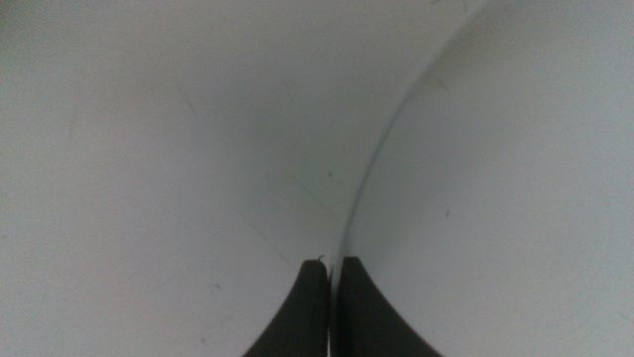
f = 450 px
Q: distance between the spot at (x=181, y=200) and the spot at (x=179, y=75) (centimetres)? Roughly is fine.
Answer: About 4 cm, straight-line.
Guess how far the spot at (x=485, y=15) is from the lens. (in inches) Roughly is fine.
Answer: About 6 in from the camera.
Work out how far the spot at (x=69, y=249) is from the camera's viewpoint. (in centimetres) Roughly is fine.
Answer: Around 15 cm.
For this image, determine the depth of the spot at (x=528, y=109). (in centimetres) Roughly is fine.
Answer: Maybe 16 cm.
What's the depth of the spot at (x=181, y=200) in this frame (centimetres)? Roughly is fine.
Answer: 15 cm.
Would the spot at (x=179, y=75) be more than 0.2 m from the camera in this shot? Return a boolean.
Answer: false
